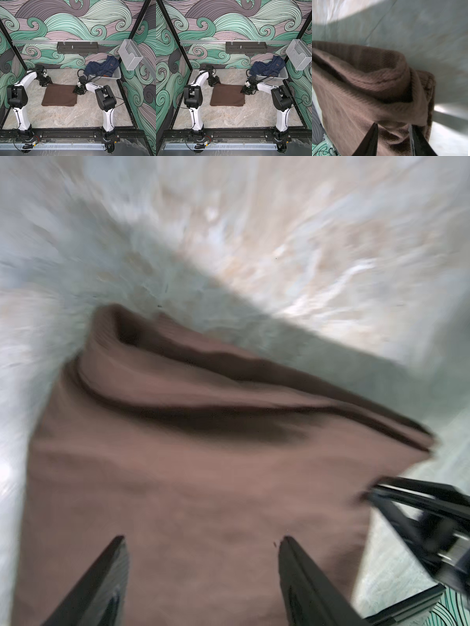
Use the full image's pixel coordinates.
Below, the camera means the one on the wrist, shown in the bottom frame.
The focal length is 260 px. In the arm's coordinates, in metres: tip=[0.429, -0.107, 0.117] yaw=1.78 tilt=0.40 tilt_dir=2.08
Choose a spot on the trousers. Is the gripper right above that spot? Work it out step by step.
Trousers: pixel (199, 473)
Going straight down, the gripper lands at: (150, 438)
Error right in the image ≈ 0.035 m
Error up in the image ≈ -0.034 m
Image right, in the arm's axes = (cos(yaw), sin(yaw)) = (cos(1.78), sin(1.78)) = (-0.208, 0.978)
Image up, in the arm's axes = (-sin(yaw), cos(yaw)) = (-0.978, -0.208)
Move = error right * image right + error up * image up = 0.035 * (-0.208, 0.978) + (-0.034) * (-0.978, -0.208) = (0.026, 0.041) m
Target = tip + move = (0.429, -0.107) + (0.026, 0.041) = (0.455, -0.066) m
Distance to move = sqrt(0.026^2 + 0.041^2) = 0.049 m
Lined up (within 0.02 m)? 0.049 >= 0.02, so no
